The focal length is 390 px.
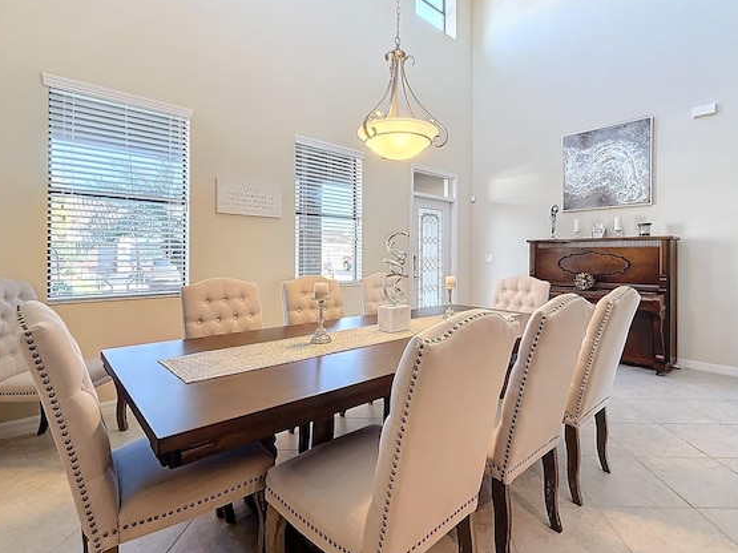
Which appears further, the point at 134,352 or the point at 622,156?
the point at 622,156

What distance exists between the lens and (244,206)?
3.67 meters

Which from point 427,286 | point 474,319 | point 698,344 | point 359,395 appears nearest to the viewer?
point 474,319

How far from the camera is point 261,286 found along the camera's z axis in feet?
12.6

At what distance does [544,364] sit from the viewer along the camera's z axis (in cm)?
136

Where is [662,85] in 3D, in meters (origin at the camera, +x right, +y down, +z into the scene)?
(3.18, -2.06, 4.06)

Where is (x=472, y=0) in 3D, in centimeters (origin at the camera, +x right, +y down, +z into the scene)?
(161, -425, 597)

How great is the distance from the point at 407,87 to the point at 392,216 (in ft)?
5.00

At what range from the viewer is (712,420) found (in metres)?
2.69

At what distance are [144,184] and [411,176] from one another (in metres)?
3.06

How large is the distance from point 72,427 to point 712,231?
5125mm

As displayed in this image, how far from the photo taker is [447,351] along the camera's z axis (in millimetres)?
894

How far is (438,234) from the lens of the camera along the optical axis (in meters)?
5.75

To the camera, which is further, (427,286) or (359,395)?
(427,286)

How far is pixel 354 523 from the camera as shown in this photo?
3.43 feet

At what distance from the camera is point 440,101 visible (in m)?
5.48

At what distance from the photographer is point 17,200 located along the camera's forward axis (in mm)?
2695

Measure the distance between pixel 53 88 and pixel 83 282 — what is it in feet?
4.40

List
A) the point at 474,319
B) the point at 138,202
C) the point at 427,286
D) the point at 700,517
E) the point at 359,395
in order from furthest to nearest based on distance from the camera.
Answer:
the point at 427,286 > the point at 138,202 > the point at 700,517 > the point at 359,395 > the point at 474,319

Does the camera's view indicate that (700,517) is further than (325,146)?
No

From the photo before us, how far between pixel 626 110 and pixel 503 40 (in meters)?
2.20

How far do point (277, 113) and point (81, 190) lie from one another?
71.1 inches

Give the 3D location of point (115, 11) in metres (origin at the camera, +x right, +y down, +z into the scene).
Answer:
(-1.88, -1.98, 3.03)
